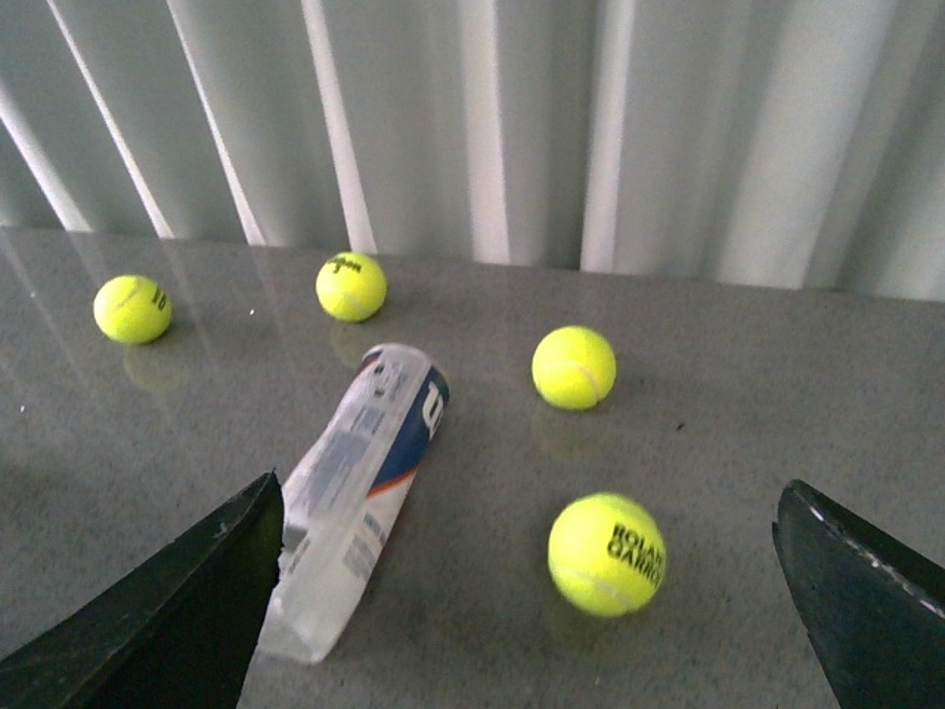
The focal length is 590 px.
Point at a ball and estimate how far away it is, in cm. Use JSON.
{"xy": [606, 554], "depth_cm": 30.7}
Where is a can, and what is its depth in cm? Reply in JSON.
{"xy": [353, 488], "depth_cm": 35.5}
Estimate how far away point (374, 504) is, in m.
0.352
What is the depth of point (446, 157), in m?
0.652
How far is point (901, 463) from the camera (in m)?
0.428
